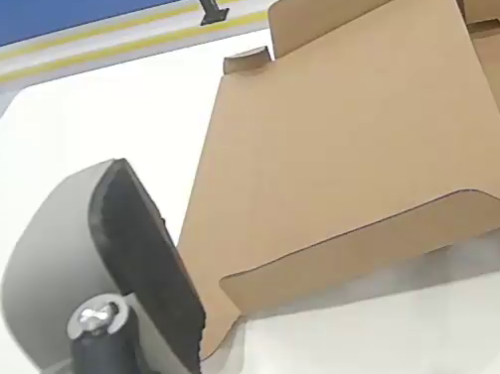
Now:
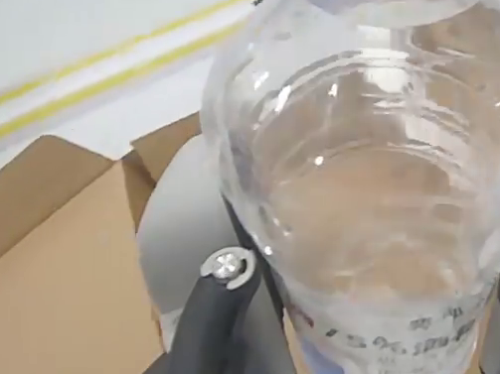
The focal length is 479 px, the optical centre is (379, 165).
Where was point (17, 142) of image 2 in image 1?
[248, 32]
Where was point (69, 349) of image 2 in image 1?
[396, 86]
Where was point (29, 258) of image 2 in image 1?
[354, 34]
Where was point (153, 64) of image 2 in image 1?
out of view
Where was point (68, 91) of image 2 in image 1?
out of view
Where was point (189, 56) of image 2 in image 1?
out of view
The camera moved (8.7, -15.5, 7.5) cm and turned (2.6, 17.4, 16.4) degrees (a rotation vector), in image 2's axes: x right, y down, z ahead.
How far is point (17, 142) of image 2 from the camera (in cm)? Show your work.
In image 1: (248, 32)
Lens distortion: too large to triangulate
Estimated depth: about 196.2 cm
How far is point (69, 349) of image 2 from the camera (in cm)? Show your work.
In image 1: (396, 86)
Lens distortion: too large to triangulate
Estimated depth: about 30.8 cm
